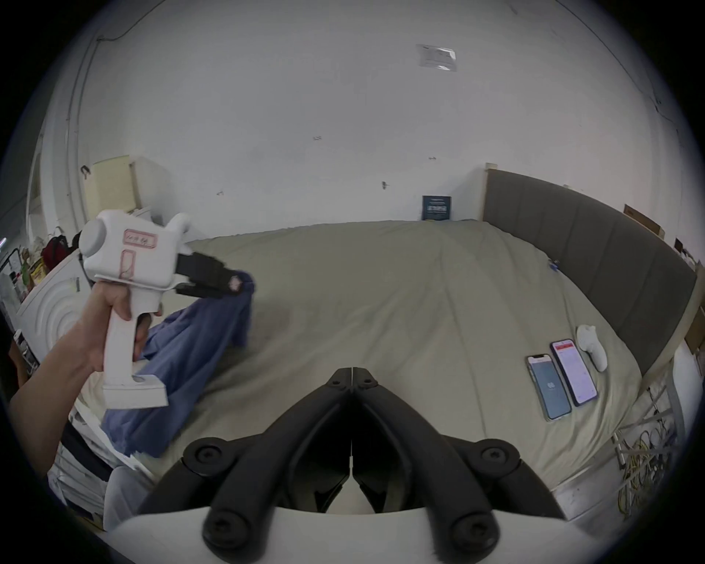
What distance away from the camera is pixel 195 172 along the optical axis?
0.96 metres

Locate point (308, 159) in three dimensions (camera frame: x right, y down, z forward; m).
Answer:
(-0.233, -0.653, 0.975)

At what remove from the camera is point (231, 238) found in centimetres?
102.7

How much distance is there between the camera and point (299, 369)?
0.34 meters

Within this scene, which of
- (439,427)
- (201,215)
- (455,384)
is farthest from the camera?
(201,215)

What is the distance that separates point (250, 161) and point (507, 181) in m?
1.35

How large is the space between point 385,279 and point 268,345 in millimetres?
340

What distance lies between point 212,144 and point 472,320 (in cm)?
150.5

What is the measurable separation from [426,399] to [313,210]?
1085mm

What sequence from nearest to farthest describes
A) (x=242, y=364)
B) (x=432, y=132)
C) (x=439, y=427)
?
(x=439, y=427) < (x=242, y=364) < (x=432, y=132)

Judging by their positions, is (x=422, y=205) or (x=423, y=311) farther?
(x=422, y=205)

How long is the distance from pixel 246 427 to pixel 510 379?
452mm

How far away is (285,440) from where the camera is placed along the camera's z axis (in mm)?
52

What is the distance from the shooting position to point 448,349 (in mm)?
358

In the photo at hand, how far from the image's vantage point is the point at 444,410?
262mm

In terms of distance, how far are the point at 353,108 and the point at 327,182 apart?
1.431 feet

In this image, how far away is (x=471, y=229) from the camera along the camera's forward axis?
0.86 metres

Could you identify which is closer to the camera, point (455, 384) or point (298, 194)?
point (455, 384)

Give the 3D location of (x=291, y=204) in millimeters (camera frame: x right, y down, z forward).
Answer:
(-350, -444, 1104)

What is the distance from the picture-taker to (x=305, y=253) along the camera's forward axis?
75.5 centimetres

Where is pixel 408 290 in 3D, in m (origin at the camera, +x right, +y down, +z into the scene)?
(0.139, 0.022, 0.512)

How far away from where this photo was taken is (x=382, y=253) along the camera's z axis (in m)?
0.70
